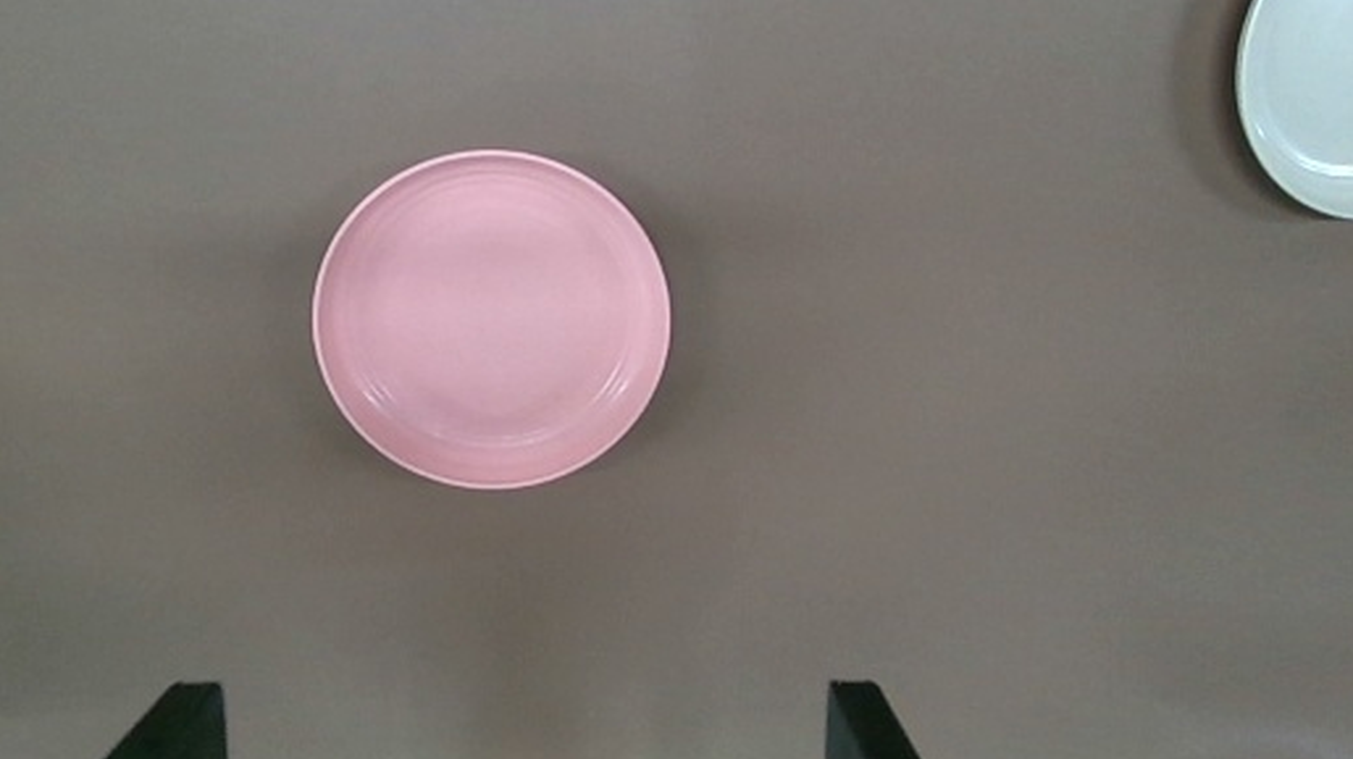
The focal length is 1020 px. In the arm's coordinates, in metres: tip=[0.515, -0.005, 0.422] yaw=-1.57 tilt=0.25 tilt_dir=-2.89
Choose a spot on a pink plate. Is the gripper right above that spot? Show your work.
Pink plate: at (489, 308)
Going straight down, the gripper lands at: (524, 181)
Offset right in the image ~ -0.022 m
Offset up in the image ~ -0.073 m
Image right, in the arm's axes = (cos(yaw), sin(yaw)) = (cos(-1.57), sin(-1.57)) = (0.001, -1.000)
Image up, in the arm's axes = (-sin(yaw), cos(yaw)) = (1.000, 0.001)
Move = offset right * image right + offset up * image up = -0.022 * (0.001, -1.000) + (-0.073) * (1.000, 0.001) = (-0.073, 0.022) m
New position = tip + move = (0.515, -0.005) + (-0.073, 0.022) = (0.442, 0.017) m
Length of the move = sqrt((-0.073)**2 + 0.022**2) = 0.076 m
Lined up (within 0.02 m)? 0.076 >= 0.02, so no
